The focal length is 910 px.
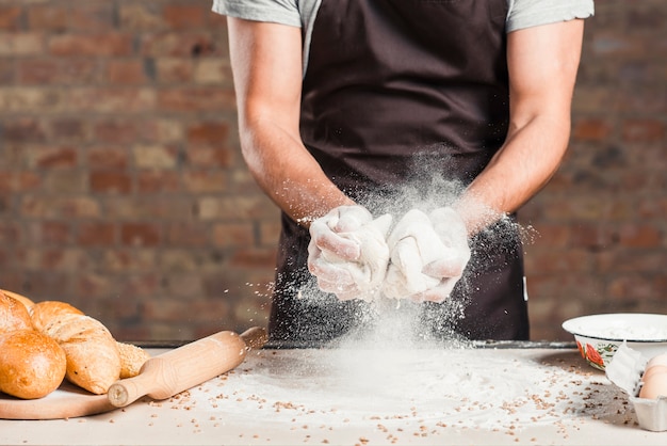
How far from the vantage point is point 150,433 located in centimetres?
104

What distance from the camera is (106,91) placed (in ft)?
9.09

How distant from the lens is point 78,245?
2830mm

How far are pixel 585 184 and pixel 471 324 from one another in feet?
3.84

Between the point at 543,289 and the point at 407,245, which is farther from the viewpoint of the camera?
the point at 543,289

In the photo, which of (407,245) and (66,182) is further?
(66,182)

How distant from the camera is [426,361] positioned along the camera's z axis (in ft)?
4.48

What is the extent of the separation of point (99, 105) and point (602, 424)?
208 centimetres

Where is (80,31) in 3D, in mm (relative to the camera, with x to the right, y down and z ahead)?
(-766, -579, 2760)

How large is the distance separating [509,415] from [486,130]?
0.80m

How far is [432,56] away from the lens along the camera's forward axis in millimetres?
1756

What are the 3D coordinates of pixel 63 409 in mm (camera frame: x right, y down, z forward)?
(-323, 222, 1089)

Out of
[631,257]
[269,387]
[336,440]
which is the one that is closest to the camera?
[336,440]

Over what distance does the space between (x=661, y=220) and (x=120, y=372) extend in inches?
77.5

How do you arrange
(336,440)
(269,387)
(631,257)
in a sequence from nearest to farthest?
(336,440)
(269,387)
(631,257)

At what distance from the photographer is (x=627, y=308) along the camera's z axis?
276 cm

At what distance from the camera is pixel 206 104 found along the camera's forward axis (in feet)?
9.06

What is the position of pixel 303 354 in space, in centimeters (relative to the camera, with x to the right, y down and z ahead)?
(-5, 20, 142)

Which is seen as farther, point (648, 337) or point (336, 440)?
point (648, 337)

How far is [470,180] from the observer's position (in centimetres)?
176

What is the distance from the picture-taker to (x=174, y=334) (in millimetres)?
2855

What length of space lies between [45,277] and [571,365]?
1.95m

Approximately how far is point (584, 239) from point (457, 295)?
3.88 feet
